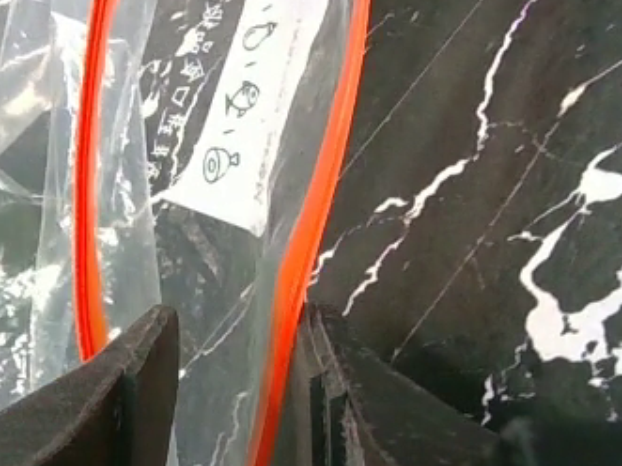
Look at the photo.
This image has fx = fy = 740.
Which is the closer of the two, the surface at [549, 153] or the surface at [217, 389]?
Going with the surface at [549, 153].

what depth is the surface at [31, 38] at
I'd say 25.5 centimeters.

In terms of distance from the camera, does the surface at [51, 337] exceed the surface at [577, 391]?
yes

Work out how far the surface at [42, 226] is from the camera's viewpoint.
Maybe 23.7 centimeters.

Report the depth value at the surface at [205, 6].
It's roughly 21.2 centimeters from the lens.

